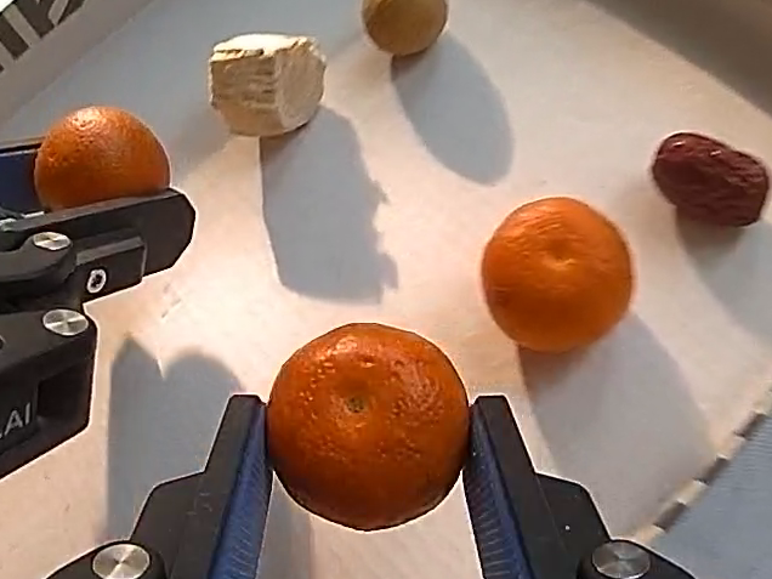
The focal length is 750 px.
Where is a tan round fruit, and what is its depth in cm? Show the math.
Position in the image: (403, 11)
Opposite edges: (361, 13), (448, 13)
Size in pixels = 448 - 361 = 87 px
Real size ≈ 2.3 cm
Distance = focal length * real size / size in pixels = 750 * 2.3 / 87 = 19.8 cm
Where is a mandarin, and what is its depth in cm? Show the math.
Position in the image: (367, 423)
Opposite edges: (368, 323), (368, 531)
Size in pixels = 531 - 323 = 208 px
Real size ≈ 3.3 cm
Distance = focal length * real size / size in pixels = 750 * 3.3 / 208 = 11.9 cm
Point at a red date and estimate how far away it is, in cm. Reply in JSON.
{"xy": [708, 179], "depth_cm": 15.1}
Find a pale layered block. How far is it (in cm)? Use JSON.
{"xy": [265, 84], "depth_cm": 18.3}
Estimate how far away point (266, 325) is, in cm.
17.8
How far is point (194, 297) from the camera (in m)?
0.186
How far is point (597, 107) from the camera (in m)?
0.184
